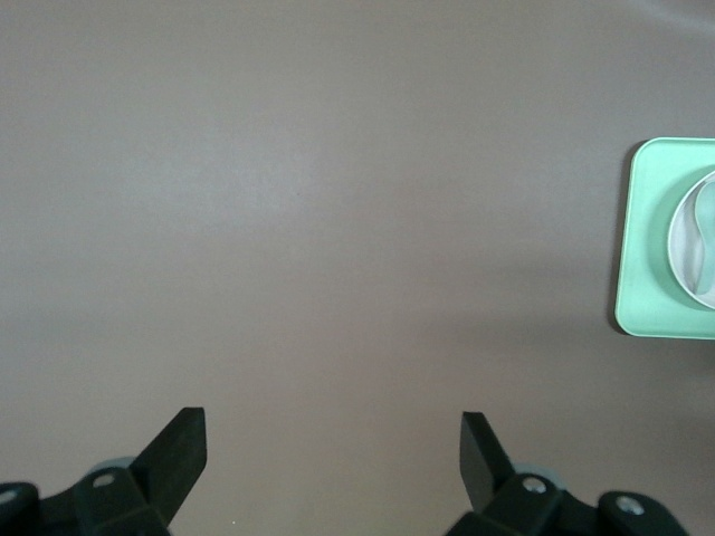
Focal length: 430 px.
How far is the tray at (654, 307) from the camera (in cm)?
57.9
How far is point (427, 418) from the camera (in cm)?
62.6
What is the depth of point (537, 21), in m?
0.56
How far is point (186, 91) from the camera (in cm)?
59.1
